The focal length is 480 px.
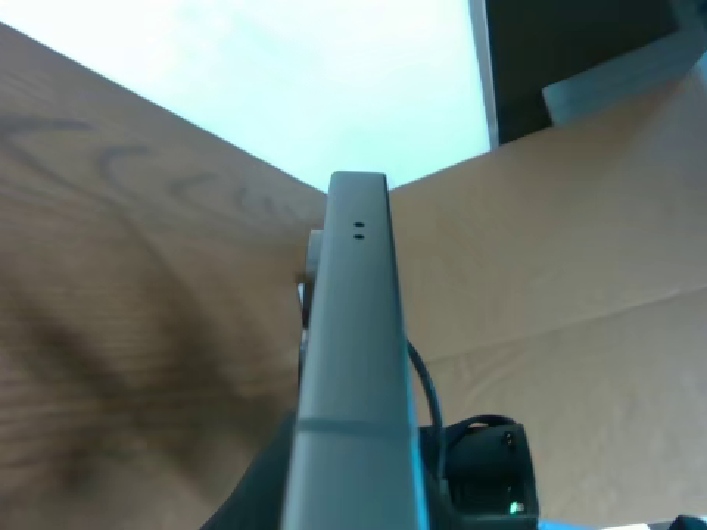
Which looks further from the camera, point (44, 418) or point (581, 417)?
point (581, 417)

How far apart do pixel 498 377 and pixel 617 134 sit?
21.79 inches

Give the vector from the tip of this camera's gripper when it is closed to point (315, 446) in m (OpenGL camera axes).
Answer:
(-0.001, 0.009, 0.031)

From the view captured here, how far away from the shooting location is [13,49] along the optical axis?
36.8 centimetres

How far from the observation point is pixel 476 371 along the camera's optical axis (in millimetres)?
1042

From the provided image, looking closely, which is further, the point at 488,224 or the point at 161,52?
the point at 488,224

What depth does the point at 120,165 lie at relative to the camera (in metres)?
0.44

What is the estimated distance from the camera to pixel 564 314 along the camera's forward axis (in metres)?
0.99

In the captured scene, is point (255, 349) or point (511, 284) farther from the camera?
point (511, 284)

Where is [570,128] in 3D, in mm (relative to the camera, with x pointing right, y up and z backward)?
(454, 285, -1011)

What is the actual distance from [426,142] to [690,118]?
20.16 inches

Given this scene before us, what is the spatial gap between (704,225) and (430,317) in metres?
0.55

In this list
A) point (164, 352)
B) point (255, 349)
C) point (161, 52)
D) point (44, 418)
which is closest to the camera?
point (44, 418)

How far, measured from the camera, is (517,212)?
103.6 cm

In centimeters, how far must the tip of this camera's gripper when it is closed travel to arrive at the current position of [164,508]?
34.4

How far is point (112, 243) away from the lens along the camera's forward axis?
404 millimetres

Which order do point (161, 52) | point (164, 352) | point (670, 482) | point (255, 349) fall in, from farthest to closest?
1. point (670, 482)
2. point (255, 349)
3. point (161, 52)
4. point (164, 352)

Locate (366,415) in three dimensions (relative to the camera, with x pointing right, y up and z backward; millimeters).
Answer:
(2, -22, -69)

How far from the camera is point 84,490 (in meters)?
0.31

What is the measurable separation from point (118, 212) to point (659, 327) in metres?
0.96

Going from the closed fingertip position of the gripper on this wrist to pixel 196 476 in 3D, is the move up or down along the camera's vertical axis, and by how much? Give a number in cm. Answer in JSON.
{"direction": "down", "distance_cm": 15.0}

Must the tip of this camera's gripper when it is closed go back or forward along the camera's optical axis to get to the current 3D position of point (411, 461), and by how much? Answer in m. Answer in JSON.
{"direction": "back", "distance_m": 0.031}

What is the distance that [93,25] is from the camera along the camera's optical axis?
0.40 metres

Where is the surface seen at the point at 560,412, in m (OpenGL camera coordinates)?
(0.420, -0.301, -0.980)

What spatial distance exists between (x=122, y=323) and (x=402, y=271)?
0.80m

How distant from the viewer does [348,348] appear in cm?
8.0

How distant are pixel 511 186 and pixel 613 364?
1.361 ft
